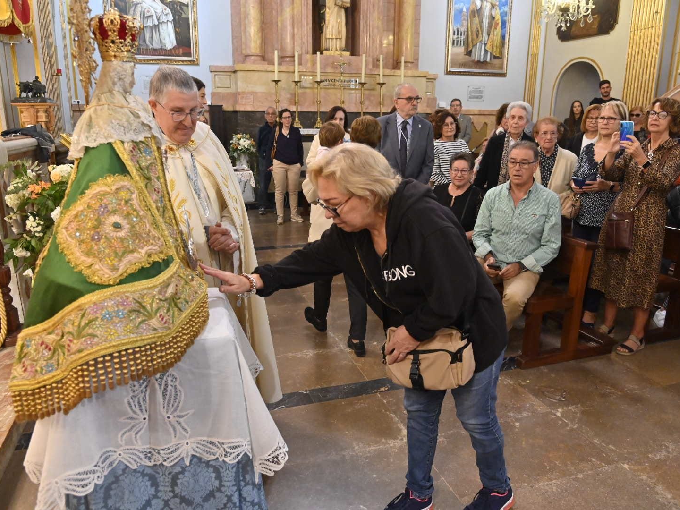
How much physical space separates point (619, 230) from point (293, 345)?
2465mm

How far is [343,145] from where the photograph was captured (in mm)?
1719

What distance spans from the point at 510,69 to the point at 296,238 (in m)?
8.20

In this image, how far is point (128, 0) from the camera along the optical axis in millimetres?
10386

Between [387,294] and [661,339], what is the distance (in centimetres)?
328

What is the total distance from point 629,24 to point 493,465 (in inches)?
409

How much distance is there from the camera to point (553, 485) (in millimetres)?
2434

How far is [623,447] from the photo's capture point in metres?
2.73

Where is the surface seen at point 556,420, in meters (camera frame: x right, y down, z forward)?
(1.21, 0.93, 2.97)

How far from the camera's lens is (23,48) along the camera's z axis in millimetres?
7003

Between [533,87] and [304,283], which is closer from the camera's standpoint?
[304,283]

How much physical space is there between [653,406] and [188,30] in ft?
34.7

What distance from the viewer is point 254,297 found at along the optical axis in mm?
2555

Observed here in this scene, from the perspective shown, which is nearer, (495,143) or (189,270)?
(189,270)

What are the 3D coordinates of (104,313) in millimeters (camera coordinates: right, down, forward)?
(-591, 147, 1353)

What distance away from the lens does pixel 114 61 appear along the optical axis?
1458mm

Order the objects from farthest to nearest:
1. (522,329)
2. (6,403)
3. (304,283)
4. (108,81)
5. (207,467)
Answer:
(522,329) > (6,403) > (304,283) > (207,467) > (108,81)

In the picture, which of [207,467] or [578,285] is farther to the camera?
[578,285]

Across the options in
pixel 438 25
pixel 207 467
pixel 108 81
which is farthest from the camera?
pixel 438 25

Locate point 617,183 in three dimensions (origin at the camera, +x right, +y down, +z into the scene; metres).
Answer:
(2.08, -0.54, 3.96)

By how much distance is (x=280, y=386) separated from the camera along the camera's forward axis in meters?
2.95

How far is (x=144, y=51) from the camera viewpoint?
10.7m

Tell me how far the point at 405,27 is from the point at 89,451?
11445mm
